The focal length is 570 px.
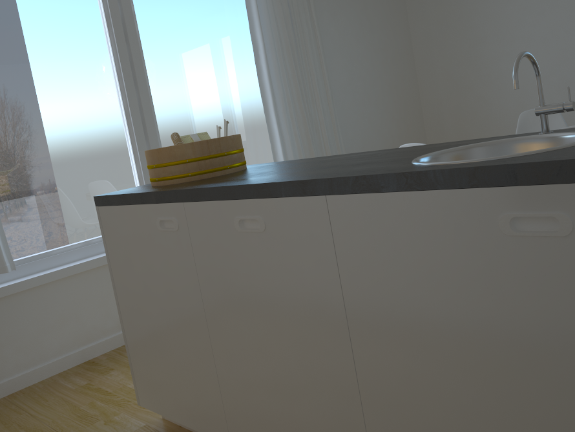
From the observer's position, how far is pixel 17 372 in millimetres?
3005

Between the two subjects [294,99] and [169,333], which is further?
[294,99]

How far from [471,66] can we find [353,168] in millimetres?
4191

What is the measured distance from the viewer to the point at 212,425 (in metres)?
1.96

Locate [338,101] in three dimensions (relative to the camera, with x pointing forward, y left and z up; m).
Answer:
(4.75, -0.43, 0.96)

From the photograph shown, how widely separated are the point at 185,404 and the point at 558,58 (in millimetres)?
4124

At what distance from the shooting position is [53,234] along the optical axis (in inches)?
127

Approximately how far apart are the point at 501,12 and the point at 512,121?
95 centimetres

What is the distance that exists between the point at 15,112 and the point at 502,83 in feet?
12.9

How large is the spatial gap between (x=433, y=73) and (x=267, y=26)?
2054mm

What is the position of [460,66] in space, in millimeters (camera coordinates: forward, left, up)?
(5224, -1610, 1392)

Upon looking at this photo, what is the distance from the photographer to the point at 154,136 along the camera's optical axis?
11.9 ft

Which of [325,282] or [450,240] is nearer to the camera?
[450,240]

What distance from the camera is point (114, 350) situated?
3335 mm

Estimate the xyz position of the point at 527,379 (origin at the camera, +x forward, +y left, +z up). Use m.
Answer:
(1.09, -0.45, -0.31)

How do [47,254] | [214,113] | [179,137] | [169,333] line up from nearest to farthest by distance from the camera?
[169,333] < [179,137] < [47,254] < [214,113]

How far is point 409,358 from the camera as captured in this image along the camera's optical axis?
1.28 meters

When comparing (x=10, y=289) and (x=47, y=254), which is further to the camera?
(x=47, y=254)

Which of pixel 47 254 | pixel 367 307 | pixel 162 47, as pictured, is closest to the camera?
pixel 367 307

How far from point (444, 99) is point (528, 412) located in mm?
4688

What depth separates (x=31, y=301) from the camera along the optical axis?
3050 millimetres

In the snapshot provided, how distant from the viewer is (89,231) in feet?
11.0

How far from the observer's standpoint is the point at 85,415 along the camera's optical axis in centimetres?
257
